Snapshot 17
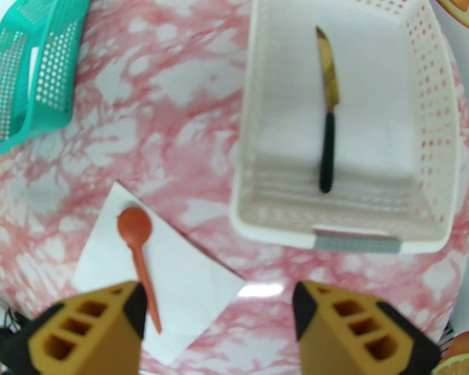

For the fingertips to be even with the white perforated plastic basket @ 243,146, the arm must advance 10 centimetres.
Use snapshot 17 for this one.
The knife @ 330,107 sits 22 centimetres from the gripper's fingertips.
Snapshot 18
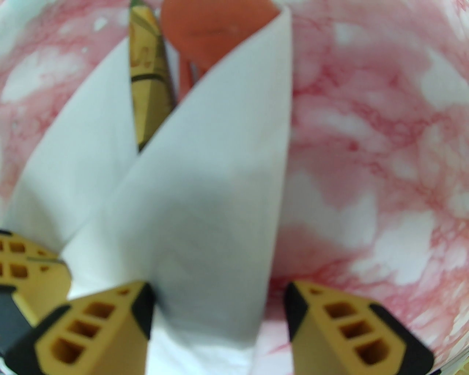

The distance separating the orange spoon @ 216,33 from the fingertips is 10 centimetres.
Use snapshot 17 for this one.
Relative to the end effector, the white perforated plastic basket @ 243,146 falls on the right.
